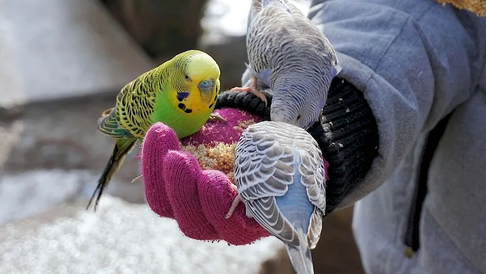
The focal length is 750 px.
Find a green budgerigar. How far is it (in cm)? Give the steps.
Pixel: (162, 103)
Edges: (86, 207), (215, 61)
Apparent size = √((215 - 86)² + (207 - 61)²) = 195 px
Real size ≈ 15.3 cm
Distance from the camera = focal length · real size / apparent size = 750 · 15.3 / 195 = 58.8 cm
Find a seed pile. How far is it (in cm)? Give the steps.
Pixel: (214, 156)
Edges: (179, 144), (233, 163)
Apparent size = √((233 - 179)² + (163 - 144)²) = 57 px
Real size ≈ 4.3 cm
Distance from the camera = focal length · real size / apparent size = 750 · 4.3 / 57 = 56.6 cm
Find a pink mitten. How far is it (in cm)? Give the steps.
Pixel: (198, 183)
Edges: (163, 123), (231, 243)
Apparent size = √((231 - 163)² + (243 - 123)²) = 138 px
Real size ≈ 9.7 cm
Distance from the camera = focal length · real size / apparent size = 750 · 9.7 / 138 = 52.7 cm
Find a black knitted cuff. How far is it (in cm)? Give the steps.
Pixel: (332, 135)
Edges: (222, 92), (373, 158)
Apparent size = √((373 - 222)² + (158 - 92)²) = 165 px
Real size ≈ 12.9 cm
Distance from the camera = focal length · real size / apparent size = 750 · 12.9 / 165 = 58.6 cm
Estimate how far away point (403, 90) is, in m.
0.606
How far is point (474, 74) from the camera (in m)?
0.632
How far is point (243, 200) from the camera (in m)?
0.526
